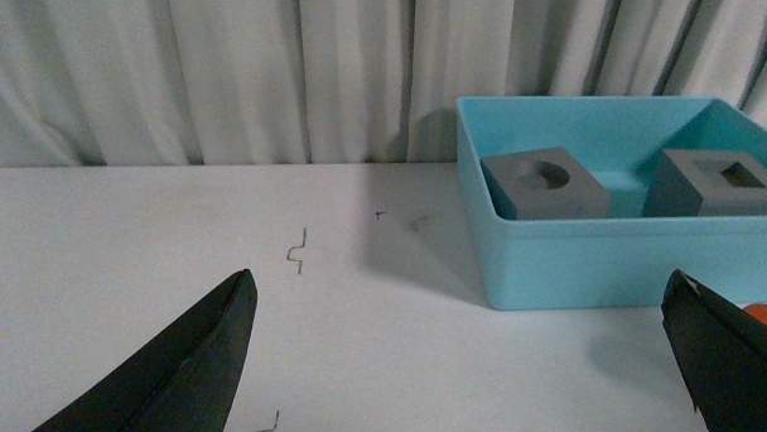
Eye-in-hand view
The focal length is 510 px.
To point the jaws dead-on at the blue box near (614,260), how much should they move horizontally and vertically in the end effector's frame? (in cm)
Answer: right 16cm, then down 19cm
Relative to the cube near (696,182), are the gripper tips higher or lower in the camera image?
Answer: lower
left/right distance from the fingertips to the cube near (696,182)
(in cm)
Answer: right 26cm
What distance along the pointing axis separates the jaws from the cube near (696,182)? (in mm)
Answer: 314mm
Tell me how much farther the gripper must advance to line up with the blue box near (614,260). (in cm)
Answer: 23cm
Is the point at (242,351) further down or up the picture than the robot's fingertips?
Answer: down
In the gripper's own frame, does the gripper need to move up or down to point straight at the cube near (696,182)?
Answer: down
